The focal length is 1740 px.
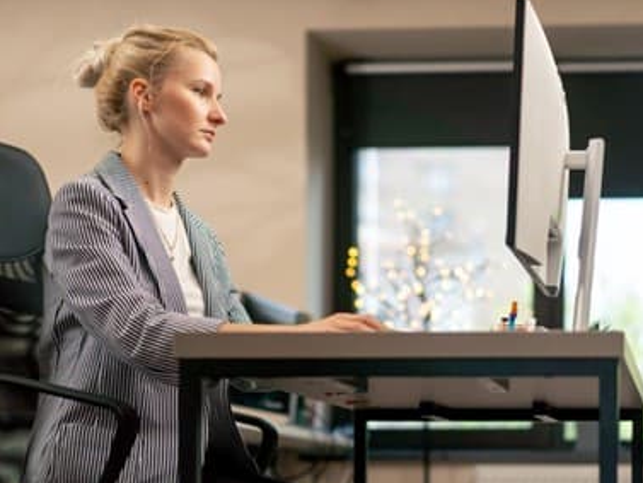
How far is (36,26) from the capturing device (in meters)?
6.63

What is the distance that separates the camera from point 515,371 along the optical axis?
2026 millimetres

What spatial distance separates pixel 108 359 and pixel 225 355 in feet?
1.77

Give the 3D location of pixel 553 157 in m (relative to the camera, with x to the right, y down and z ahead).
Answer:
(0.34, -0.12, 2.58)

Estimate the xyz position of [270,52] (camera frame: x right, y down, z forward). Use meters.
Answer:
(-0.19, -0.71, 6.55)

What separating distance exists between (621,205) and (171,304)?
4.50m

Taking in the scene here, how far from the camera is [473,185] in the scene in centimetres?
700

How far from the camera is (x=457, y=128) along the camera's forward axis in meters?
7.01

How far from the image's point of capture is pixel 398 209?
23.1 feet

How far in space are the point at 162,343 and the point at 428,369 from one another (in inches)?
17.8

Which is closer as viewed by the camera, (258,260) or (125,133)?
(125,133)

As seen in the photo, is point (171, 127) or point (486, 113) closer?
point (171, 127)

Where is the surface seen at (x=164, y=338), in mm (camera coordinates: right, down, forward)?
(-211, 131, 2344)

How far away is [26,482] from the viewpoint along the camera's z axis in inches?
104

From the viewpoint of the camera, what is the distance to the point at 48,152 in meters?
6.58

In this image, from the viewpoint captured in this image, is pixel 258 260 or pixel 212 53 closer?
pixel 212 53

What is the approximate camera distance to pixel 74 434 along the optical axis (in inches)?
101

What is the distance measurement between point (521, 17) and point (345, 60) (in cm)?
477

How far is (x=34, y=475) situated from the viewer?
262 centimetres

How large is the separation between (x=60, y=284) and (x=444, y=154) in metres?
4.55

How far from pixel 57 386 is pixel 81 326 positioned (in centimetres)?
12
